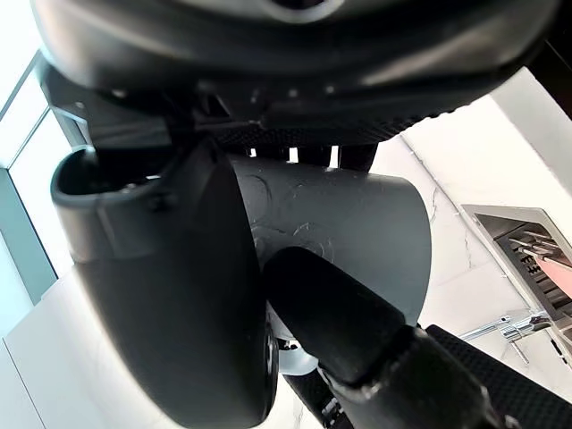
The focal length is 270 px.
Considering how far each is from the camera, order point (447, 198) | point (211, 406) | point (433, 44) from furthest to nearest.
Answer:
point (447, 198)
point (211, 406)
point (433, 44)

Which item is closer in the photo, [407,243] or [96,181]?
[96,181]

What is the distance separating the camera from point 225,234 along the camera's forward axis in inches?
2.24

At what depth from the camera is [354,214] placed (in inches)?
3.58

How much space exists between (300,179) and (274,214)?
0.054ft

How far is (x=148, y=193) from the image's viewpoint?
0.043 m

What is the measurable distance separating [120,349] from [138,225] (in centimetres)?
2.8

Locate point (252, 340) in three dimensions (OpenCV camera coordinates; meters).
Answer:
(-0.010, 0.030, 0.067)

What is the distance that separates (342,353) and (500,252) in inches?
29.07

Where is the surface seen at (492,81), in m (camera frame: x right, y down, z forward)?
(0.038, -0.026, 0.051)

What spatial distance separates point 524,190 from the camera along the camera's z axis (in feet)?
1.192

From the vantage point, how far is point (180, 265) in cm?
4.9

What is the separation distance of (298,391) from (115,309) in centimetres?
11.8

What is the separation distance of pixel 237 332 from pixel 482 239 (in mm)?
870

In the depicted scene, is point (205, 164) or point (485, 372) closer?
point (205, 164)

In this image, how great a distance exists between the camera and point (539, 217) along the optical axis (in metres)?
0.368

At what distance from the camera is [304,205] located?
0.292 feet

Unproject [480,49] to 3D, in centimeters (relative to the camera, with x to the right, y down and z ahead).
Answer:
(3.1, -2.8, 4.4)

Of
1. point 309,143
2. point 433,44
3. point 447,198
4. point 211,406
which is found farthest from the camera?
point 447,198

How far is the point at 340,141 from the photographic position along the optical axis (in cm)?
8.7

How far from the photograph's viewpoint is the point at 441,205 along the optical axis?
0.776 m

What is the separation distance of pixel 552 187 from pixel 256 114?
38.1cm
